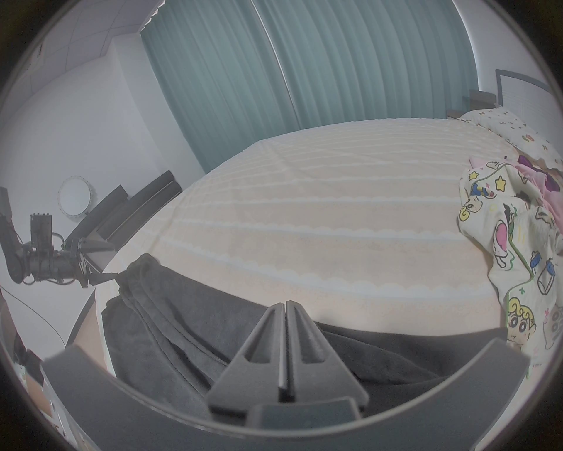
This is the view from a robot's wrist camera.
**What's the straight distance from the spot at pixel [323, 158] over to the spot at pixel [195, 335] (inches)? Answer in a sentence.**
The distance is about 19.0 in.

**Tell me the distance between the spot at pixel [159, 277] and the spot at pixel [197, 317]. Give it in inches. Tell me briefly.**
Straight line: 6.0 in.

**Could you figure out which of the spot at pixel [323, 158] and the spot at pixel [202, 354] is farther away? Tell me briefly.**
The spot at pixel [323, 158], by depth.

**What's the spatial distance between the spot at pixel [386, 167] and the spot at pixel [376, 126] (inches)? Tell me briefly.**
Looks like 20.3 in.

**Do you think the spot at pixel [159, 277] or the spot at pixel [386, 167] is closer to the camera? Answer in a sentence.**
That's the spot at pixel [159, 277].

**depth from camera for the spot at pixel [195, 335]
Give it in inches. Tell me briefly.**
Roughly 5.4 in.

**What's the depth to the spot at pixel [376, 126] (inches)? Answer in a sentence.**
The spot at pixel [376, 126] sits about 23.0 in away.

